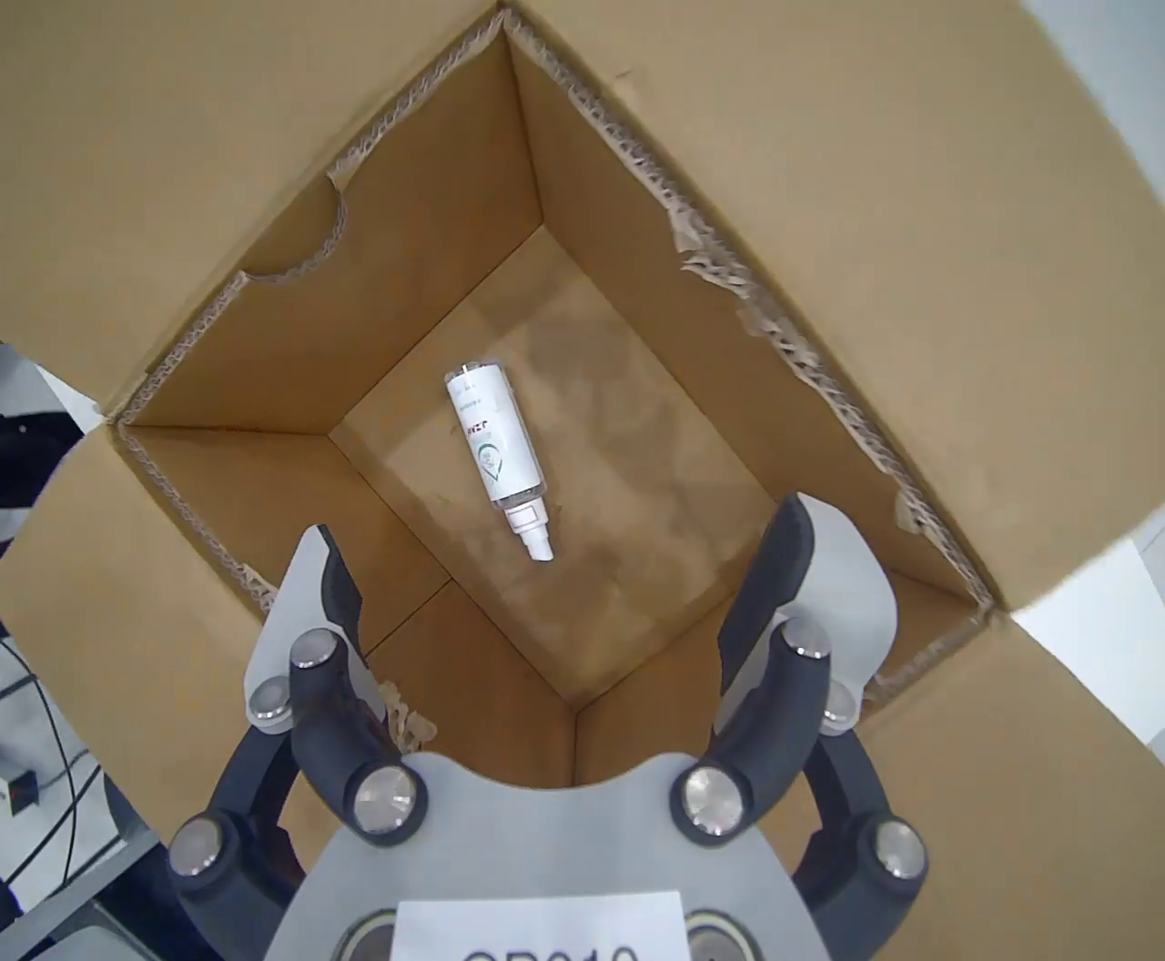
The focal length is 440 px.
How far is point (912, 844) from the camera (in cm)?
6.0
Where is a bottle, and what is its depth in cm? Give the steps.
Pixel: (499, 447)
Opposite edges: (470, 364), (546, 561)
Size in the image = sqrt((546 - 470)^2 + (561 - 364)^2) = 211 px
Real size: about 13.6 cm
Depth = focal length * real size / size in the image = 440 * 13.6 / 211 = 28.4 cm
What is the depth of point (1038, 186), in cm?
12.9
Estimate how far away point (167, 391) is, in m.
0.18
